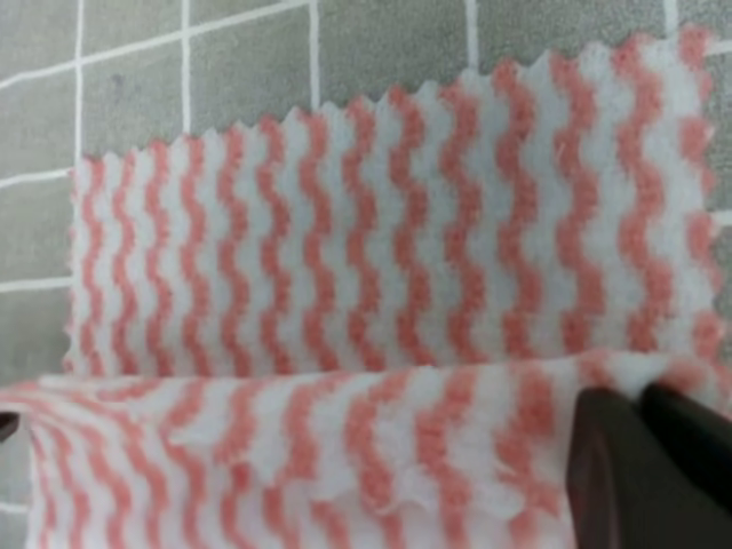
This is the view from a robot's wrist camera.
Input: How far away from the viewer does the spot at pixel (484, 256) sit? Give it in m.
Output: 0.175 metres.
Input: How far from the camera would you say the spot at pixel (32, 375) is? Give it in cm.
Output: 24.3 centimetres.
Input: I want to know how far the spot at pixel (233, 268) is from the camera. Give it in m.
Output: 0.207 metres.
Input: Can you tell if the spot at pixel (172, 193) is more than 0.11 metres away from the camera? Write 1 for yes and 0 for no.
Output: 1
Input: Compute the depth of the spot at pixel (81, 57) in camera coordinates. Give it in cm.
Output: 24.7 centimetres.
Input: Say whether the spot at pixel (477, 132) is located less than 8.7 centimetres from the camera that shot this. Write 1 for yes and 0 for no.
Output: 0
